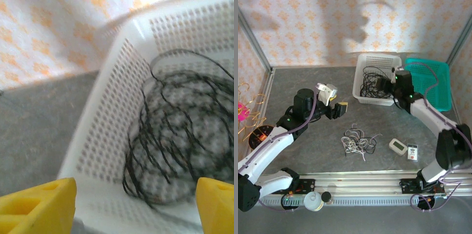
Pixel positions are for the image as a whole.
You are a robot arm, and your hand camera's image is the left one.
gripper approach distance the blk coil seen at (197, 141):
0.17 metres.
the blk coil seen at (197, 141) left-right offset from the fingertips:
0.09 metres to the right.
